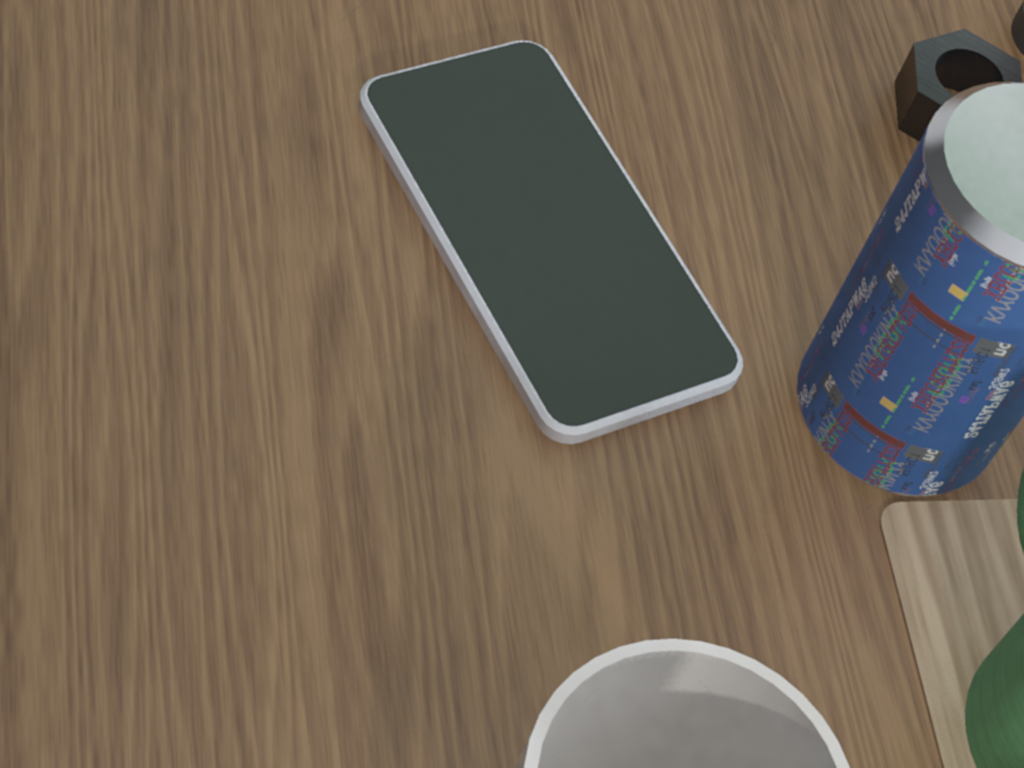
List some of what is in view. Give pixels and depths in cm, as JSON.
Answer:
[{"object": "phone", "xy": [549, 241], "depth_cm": 64.7}]

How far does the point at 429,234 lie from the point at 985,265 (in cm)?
18.7

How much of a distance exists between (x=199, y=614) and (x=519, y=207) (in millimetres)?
173

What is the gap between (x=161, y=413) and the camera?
596 millimetres

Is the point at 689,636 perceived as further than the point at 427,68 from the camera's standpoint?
No

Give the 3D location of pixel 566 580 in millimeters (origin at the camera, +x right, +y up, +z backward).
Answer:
(16, -56, -591)

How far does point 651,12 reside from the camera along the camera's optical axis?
0.723 metres

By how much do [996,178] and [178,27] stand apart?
281 millimetres

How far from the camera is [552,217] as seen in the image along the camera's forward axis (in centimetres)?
65.3

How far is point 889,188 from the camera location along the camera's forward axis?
69.8cm

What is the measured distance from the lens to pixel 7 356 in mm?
597

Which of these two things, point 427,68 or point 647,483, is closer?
point 647,483

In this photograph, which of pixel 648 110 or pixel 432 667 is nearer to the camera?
pixel 432 667

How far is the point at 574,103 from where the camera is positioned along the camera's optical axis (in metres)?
0.681

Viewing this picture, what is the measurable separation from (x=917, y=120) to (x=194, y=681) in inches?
12.61

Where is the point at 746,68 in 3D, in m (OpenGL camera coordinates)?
(0.082, 0.110, -0.716)

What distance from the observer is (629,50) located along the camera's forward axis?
0.711 m

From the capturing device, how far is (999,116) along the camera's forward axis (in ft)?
1.814
